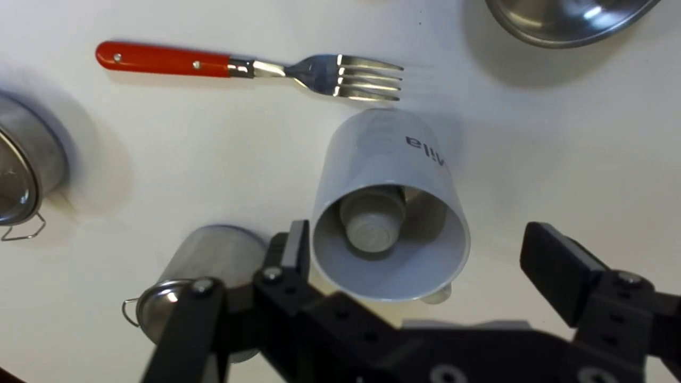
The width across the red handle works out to 0.016m.
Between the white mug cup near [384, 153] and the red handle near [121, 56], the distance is 0.175m.
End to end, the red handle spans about 0.082m.
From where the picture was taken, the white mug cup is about 0.207m away.
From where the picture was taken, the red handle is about 0.243m away.
